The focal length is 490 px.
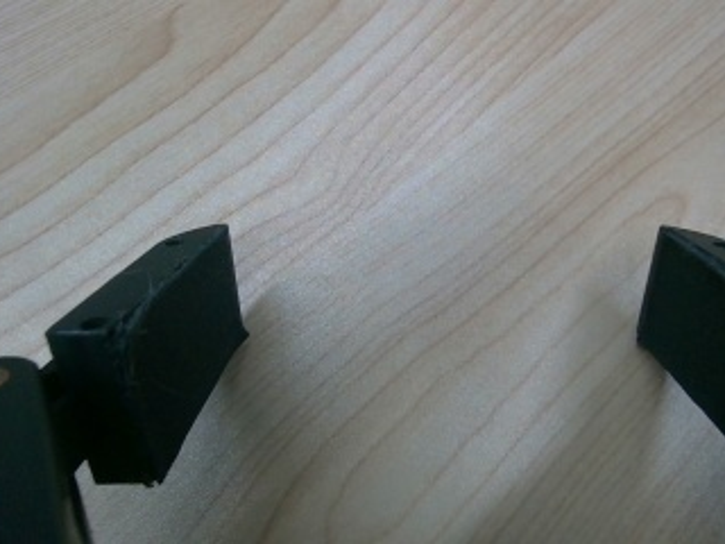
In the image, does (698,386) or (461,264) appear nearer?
(698,386)

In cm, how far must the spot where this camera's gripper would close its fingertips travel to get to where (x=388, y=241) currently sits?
1.0

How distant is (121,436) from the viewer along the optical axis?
67 mm

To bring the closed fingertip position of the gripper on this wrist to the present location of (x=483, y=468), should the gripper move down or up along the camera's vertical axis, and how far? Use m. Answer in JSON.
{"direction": "down", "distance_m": 0.042}

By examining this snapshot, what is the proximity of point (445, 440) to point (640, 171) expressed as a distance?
0.079 meters

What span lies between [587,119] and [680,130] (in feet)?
0.076

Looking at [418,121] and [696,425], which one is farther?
[418,121]

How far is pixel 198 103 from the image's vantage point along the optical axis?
0.422 feet

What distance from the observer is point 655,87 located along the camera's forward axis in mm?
121

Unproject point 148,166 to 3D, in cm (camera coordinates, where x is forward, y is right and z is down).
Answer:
(12.3, -5.1, -2.5)

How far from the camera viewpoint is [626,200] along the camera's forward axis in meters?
0.110

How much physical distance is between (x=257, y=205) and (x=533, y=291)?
6.6 centimetres

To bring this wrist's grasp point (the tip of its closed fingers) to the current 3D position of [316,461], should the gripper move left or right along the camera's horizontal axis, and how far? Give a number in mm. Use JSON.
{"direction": "left", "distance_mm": 24}

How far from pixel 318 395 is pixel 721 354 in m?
0.071

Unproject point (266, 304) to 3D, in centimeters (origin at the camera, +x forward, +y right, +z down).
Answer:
(10.8, -2.0, 0.7)

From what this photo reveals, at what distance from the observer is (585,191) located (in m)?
0.112

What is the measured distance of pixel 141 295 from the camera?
70 millimetres

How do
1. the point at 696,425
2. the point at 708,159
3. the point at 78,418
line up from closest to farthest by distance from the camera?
the point at 78,418, the point at 696,425, the point at 708,159

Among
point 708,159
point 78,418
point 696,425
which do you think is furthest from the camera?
point 708,159

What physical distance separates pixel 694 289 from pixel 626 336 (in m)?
0.028

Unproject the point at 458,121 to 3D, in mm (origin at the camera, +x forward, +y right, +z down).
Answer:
(122, 24, -38)

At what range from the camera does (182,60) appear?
13.5 cm

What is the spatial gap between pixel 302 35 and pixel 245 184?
4.8 cm

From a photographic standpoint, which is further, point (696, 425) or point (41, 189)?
point (41, 189)

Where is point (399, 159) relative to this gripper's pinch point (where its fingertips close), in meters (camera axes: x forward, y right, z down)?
(0.012, -0.006, -0.023)

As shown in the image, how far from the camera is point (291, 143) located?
0.122 metres

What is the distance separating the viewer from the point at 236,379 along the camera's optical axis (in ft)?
0.335
